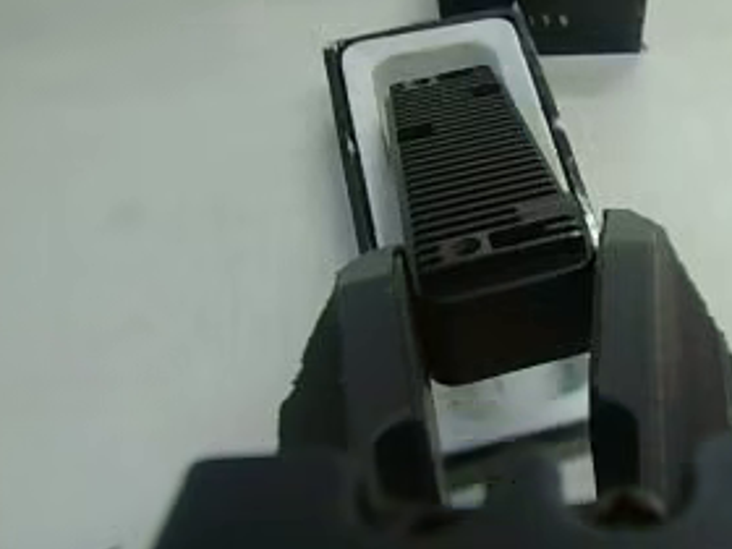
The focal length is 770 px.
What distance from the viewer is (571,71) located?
0.667 feet

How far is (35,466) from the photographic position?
181mm

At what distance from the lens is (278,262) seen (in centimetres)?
19.3

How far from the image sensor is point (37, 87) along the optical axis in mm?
232

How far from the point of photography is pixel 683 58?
0.198m

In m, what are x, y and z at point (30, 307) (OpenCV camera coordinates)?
(-0.075, 0.008, 0.200)

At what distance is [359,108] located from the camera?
182mm

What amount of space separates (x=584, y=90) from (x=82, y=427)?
143mm

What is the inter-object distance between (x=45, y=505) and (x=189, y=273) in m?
0.056

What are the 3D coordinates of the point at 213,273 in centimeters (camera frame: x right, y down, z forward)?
(-3.5, 0.0, 19.5)

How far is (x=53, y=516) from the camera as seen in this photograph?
6.88 inches

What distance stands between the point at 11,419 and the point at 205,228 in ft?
0.188

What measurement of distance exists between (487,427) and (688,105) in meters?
0.108

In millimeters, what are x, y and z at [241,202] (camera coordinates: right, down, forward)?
(-30, -18, 203)

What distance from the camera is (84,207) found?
211 millimetres

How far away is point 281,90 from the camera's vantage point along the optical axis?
8.58 inches
